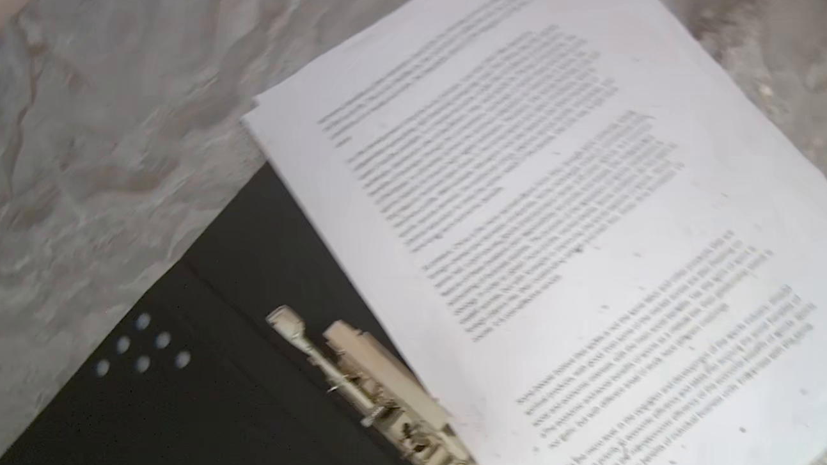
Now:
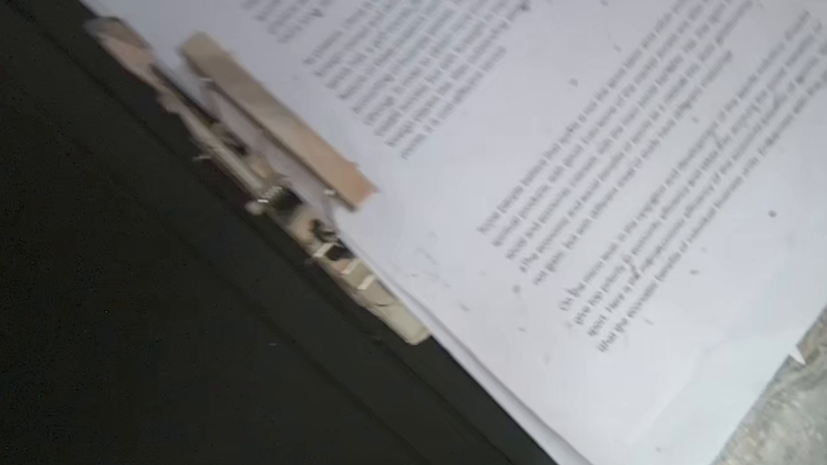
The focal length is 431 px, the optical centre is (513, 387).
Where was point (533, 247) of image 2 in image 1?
[551, 423]
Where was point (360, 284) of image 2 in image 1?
[430, 462]
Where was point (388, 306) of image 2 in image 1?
out of view
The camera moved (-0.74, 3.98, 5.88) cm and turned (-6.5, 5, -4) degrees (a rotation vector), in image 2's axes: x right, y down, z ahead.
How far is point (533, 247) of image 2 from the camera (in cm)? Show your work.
Match in image 1: (551, 423)
Lens distortion: small, but non-square pixels can throw off triangulation
Depth ≈ 15.4 cm
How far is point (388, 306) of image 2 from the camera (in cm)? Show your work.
Match in image 1: out of view, so can't triangulate
Depth ≈ 14.9 cm
